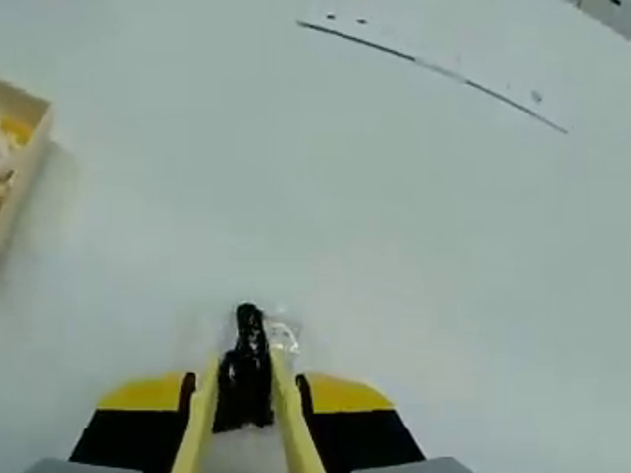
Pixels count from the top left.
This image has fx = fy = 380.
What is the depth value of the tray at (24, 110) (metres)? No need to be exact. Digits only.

0.22

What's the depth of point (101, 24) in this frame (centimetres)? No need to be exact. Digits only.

33

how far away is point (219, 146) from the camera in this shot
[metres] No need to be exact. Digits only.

0.24

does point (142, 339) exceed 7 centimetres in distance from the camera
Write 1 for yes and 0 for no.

1

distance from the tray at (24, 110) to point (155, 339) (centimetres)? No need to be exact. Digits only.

21

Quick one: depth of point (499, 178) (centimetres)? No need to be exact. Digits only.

25

